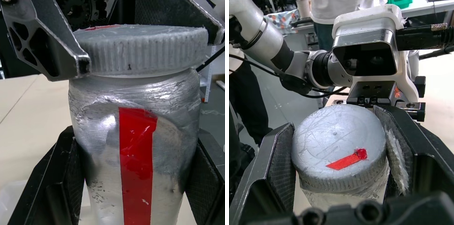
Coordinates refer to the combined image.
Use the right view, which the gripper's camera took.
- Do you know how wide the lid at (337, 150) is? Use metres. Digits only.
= 0.041
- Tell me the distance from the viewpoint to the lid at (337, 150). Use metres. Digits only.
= 0.079
